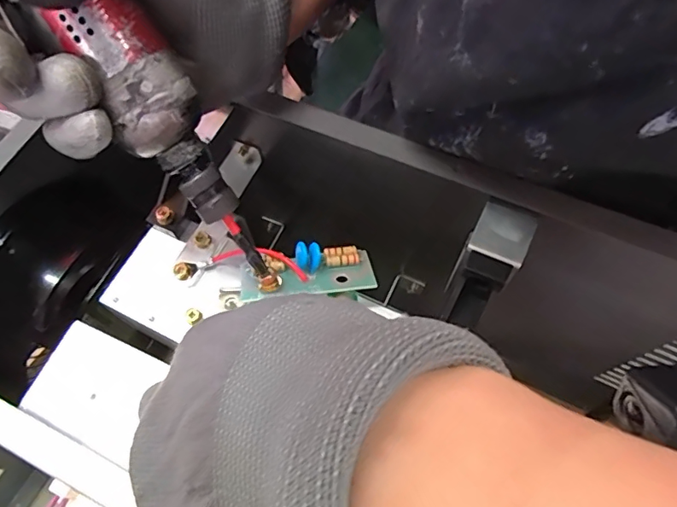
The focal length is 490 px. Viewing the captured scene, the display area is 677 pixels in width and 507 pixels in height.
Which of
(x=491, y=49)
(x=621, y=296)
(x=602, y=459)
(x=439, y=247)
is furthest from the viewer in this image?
(x=439, y=247)

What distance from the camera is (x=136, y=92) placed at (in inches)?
7.00

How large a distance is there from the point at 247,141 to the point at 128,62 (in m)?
0.158

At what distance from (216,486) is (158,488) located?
22 mm

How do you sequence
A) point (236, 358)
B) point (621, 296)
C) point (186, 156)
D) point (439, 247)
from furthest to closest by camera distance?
point (439, 247), point (621, 296), point (186, 156), point (236, 358)

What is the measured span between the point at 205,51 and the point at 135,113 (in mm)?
47

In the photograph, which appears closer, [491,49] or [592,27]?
[592,27]

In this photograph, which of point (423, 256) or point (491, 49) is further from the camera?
point (423, 256)

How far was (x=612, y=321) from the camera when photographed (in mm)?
329

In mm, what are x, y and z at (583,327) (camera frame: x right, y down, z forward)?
(167, 52, 352)

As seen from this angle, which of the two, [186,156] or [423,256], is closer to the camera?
[186,156]

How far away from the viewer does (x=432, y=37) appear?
179 millimetres

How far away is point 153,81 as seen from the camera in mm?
180

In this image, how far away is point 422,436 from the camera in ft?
0.283

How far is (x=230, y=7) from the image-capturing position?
0.201 metres

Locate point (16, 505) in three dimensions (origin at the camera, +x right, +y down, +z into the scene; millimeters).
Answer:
(-261, 205, 374)

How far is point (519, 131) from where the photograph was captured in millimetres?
200

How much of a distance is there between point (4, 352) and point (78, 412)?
10.0 centimetres

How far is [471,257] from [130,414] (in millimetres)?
183

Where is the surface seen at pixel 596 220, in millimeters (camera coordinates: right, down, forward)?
(119, -15, 241)

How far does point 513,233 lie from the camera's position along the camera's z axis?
0.784 ft

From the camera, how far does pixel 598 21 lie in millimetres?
123

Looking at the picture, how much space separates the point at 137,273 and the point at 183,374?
0.492ft
